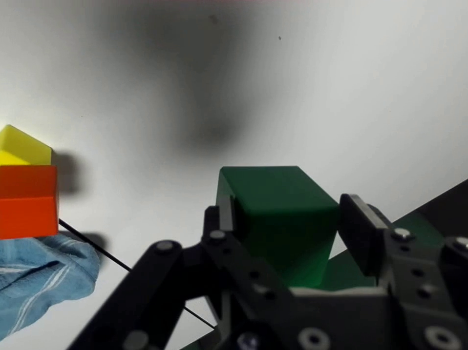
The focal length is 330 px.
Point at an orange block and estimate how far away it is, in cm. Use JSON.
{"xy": [24, 194], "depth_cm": 29.3}
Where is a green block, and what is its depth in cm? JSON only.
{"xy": [282, 236], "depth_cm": 15.9}
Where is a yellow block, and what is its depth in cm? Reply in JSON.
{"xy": [13, 149], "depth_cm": 32.2}
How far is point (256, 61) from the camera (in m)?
0.395
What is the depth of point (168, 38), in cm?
34.7
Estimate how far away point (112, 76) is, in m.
0.351
